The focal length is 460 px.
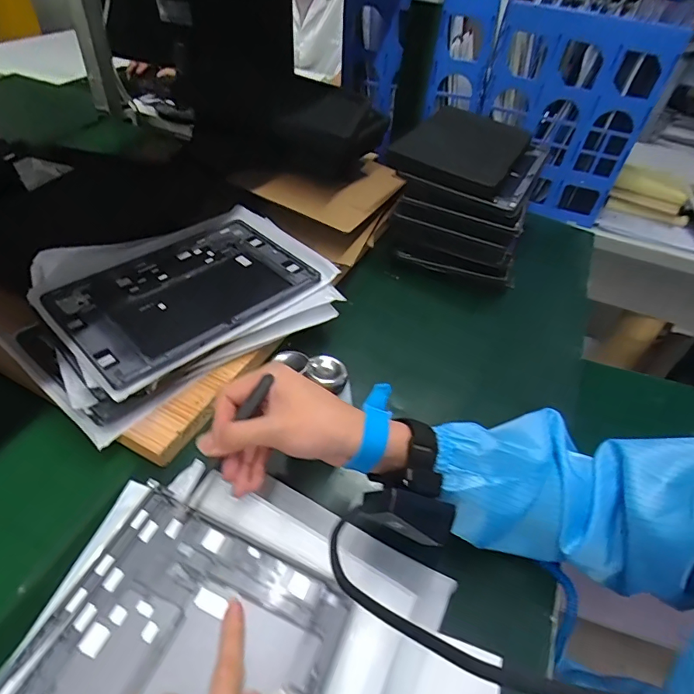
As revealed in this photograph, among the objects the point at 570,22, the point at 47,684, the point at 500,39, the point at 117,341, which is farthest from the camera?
the point at 500,39

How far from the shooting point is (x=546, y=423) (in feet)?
1.295

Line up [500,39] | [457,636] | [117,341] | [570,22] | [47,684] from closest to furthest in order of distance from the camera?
[47,684], [457,636], [117,341], [570,22], [500,39]

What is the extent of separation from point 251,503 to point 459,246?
0.452 m

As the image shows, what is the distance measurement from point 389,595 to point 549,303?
1.675 feet

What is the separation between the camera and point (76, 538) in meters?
0.388

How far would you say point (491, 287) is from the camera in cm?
66.2

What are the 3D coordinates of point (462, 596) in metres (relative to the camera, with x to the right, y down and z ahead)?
(0.096, 0.209, 0.381)

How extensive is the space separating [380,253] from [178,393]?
1.187 feet

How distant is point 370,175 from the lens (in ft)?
2.573

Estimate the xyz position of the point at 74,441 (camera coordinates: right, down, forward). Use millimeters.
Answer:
(-281, 97, 468)

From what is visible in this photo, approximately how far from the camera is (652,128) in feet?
5.581

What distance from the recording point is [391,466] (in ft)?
1.168

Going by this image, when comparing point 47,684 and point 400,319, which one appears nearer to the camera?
point 47,684

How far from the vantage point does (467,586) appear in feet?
1.262

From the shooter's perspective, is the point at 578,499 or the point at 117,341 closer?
the point at 578,499

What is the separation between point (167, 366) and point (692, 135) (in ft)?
5.880

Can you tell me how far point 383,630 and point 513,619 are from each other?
126mm

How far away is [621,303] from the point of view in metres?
1.010

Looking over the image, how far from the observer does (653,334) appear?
109.5 centimetres

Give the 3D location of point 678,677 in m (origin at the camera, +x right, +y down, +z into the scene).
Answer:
(0.214, 0.213, 0.293)

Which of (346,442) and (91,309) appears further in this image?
(91,309)

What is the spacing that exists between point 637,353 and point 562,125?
69.5 cm
